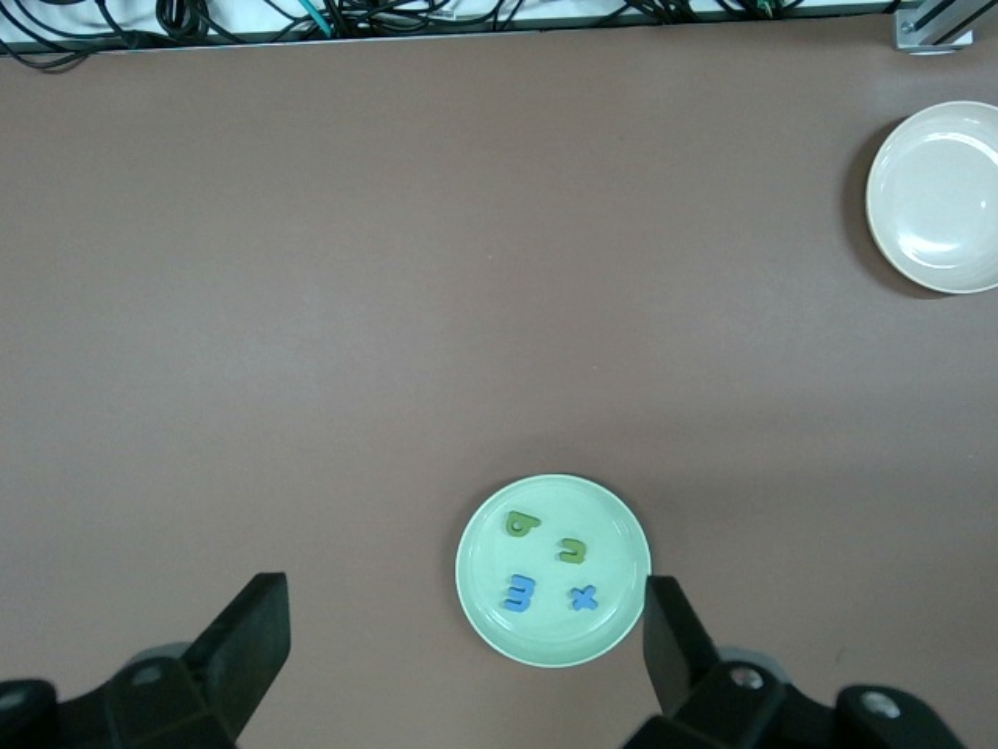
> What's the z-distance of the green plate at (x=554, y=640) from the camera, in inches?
25.0
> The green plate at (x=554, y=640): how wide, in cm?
20.0
